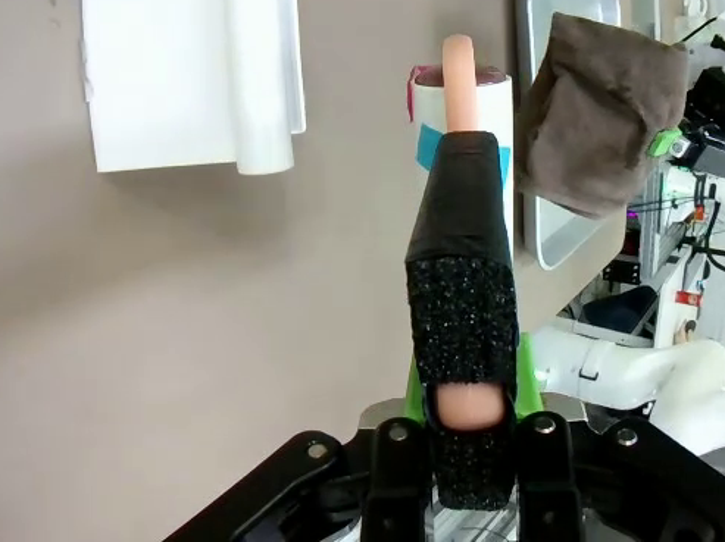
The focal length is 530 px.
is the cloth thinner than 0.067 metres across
No

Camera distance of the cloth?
Around 0.377 metres.

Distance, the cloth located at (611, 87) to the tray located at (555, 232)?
Straight line: 0.327 metres.

